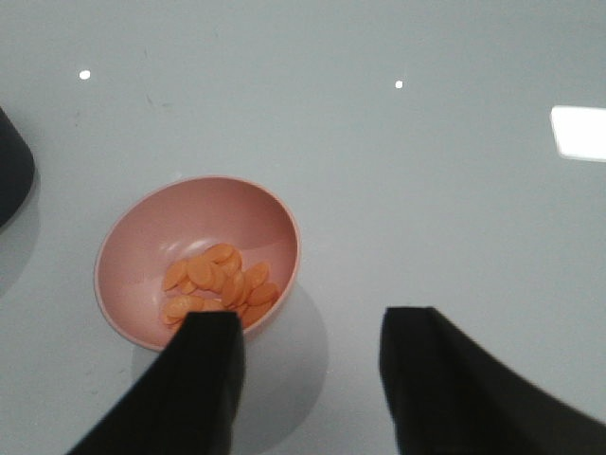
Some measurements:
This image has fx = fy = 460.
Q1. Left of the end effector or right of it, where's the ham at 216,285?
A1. Left

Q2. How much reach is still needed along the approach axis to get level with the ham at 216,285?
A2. 201 millimetres

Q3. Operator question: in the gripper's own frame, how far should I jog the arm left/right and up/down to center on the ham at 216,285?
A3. 65 millimetres to the left / 95 millimetres down

